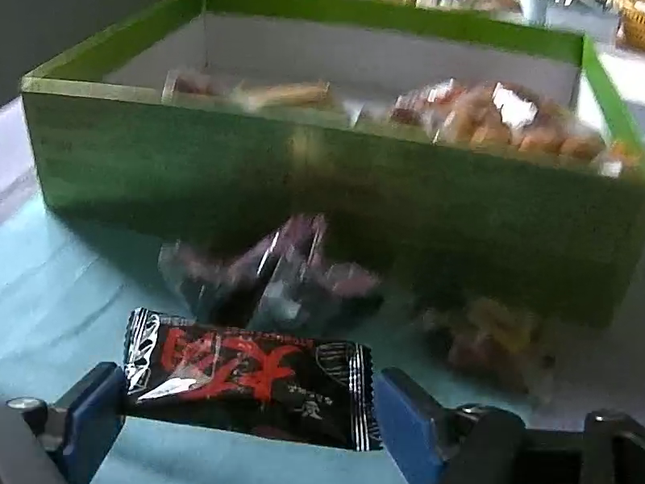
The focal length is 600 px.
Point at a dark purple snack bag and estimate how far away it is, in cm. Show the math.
Location: (276, 386)
Opposite edges: (246, 433), (263, 333)
Apparent size = sqrt((263 - 246)^2 + (433 - 333)^2) = 101 px
Physical size: about 2.4 cm
Depth = focal length * physical size / apparent size = 600 * 2.4 / 101 = 14.3 cm
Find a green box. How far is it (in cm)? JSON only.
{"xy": [550, 237], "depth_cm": 20.8}
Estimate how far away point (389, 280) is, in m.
0.247
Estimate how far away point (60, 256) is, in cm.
26.8
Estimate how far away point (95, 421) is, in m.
0.113
